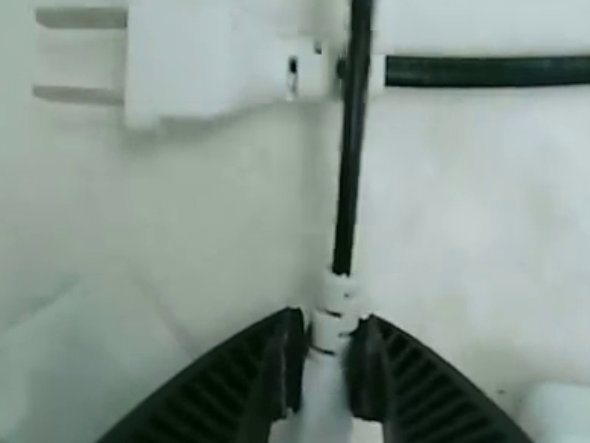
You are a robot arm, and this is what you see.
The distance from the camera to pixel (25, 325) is fifteen centimetres.
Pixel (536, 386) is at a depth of fourteen centimetres.
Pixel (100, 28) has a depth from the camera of thirteen centimetres.
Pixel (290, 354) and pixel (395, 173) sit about four centimetres from each other.
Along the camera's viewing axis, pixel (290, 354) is thirteen centimetres out.
